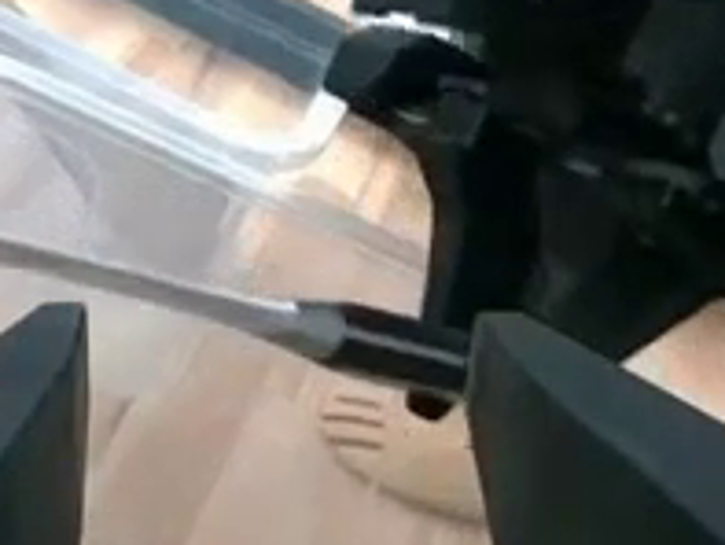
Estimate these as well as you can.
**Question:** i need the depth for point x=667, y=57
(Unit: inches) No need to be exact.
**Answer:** 12 inches

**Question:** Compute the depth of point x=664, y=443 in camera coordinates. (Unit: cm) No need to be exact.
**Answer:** 8 centimetres

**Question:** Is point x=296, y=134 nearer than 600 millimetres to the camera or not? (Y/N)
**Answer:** Y

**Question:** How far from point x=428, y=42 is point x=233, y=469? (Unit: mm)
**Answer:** 272 millimetres

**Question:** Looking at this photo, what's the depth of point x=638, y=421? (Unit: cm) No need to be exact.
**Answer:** 9 centimetres

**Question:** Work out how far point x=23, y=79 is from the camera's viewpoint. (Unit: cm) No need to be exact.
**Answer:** 38 centimetres

